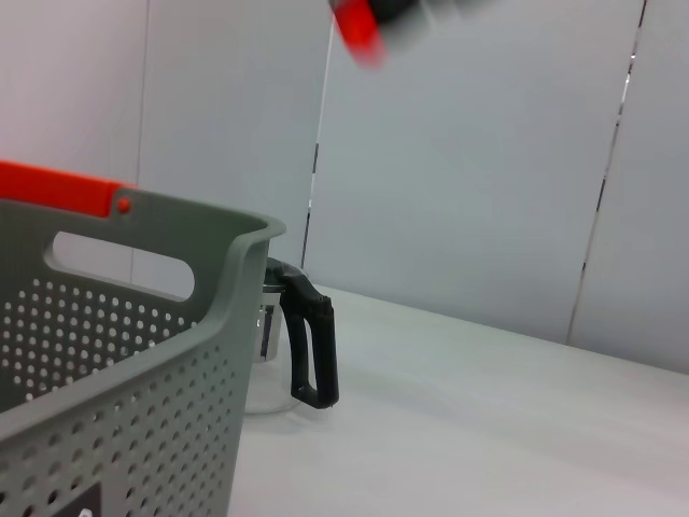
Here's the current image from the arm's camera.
Query: How far away from the viewer does the spot at pixel <677, 84> sit? I need it in millimeters.
Result: 782 mm
Query: Depth of the spot at pixel <595, 177> from the viewer? I need it in millimeters.
Result: 829 mm
Query: Is distance camera to the spot at pixel <301, 80> smaller than 410 mm?
Result: no
Query: Please report how much more distance separates the camera from the spot at pixel <191, 65> than from the spot at pixel <546, 484>. I need it in millimeters.
Result: 134 mm
Query: Any idea how far the spot at pixel <595, 177> is from the spot at pixel <546, 484>? I need it in millimeters.
Result: 452 mm
Query: How far from the camera would you say the spot at pixel <620, 497> is? I need it in millimeters.
Result: 510 mm
